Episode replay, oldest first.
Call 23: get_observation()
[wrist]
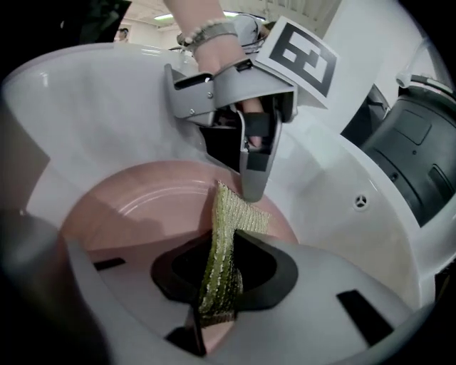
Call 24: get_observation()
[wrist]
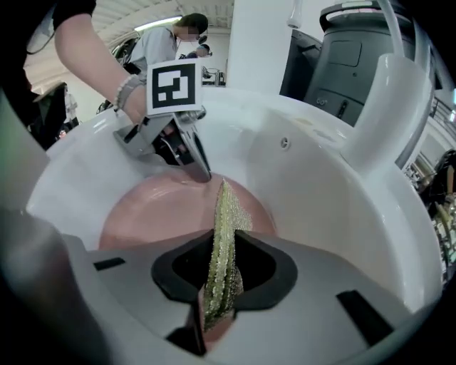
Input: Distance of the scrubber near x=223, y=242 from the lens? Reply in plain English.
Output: Looks like 85 millimetres.
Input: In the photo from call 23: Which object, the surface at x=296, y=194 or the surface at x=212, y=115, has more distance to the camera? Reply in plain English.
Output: I'd go with the surface at x=296, y=194.
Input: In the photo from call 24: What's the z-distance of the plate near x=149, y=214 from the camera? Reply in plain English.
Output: It's roughly 149 millimetres from the lens.
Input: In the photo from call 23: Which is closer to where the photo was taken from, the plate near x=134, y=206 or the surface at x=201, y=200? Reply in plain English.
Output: The plate near x=134, y=206.
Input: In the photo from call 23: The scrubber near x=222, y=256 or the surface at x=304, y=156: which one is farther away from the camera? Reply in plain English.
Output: The surface at x=304, y=156, it's more distant.
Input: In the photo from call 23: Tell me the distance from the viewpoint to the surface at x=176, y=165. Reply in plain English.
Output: 113 millimetres or so.
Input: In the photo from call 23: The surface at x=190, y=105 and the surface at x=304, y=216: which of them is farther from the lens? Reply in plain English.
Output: The surface at x=304, y=216 sits farther back.
